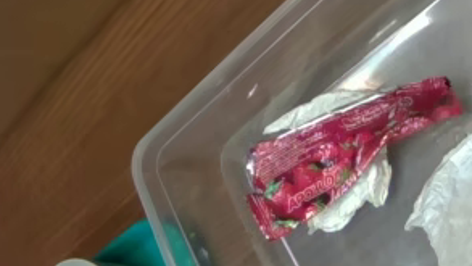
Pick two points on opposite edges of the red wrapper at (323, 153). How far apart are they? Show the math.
Actual size ≈ 13.1 cm
Edges: (249, 204), (434, 78)
Apparent size = √((434 − 249)² + (204 − 78)²) = 224 px
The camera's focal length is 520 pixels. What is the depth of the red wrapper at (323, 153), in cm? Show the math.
Depth = focal length × actual size / apparent size = 520 × 13.1 / 224 = 30.4 cm
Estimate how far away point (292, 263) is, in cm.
36.8
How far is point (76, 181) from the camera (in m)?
0.50
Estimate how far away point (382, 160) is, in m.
0.31
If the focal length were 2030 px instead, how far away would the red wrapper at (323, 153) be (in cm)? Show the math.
Depth = focal length × actual size / apparent size = 2030 × 13.1 / 224 = 118.7 cm
